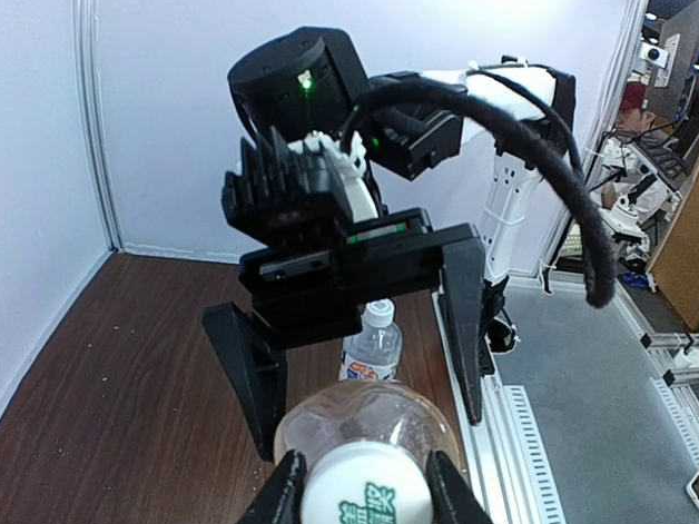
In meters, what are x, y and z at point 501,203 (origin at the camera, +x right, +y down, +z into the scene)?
(0.202, -0.080, 0.469)

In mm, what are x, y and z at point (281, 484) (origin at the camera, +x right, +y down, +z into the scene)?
(-16, 49, 73)

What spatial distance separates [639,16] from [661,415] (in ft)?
2.503

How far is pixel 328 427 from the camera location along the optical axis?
10.5cm

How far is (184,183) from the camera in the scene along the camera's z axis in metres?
0.715

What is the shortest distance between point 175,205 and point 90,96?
0.304 metres

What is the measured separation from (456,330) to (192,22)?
684 mm

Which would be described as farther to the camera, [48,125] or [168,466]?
[48,125]

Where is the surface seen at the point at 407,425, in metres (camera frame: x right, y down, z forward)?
(0.018, 0.049, 0.105)

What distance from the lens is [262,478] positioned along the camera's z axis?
1.314ft

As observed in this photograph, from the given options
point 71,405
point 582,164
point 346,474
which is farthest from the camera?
point 582,164

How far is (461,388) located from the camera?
5.91 inches

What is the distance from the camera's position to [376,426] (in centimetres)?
10.3

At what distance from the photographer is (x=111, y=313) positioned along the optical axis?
23.23 inches

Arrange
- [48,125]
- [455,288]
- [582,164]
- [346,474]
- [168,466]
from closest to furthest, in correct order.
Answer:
[346,474] → [455,288] → [168,466] → [48,125] → [582,164]

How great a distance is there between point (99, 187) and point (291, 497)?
0.846 metres

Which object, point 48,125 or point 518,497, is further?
point 48,125

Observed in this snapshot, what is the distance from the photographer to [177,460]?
400 millimetres

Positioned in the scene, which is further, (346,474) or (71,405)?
(71,405)

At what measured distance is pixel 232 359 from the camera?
168mm

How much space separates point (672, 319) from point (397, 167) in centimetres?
281.6

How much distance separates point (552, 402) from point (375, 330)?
370 mm

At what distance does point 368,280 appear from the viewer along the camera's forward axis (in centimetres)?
17.7
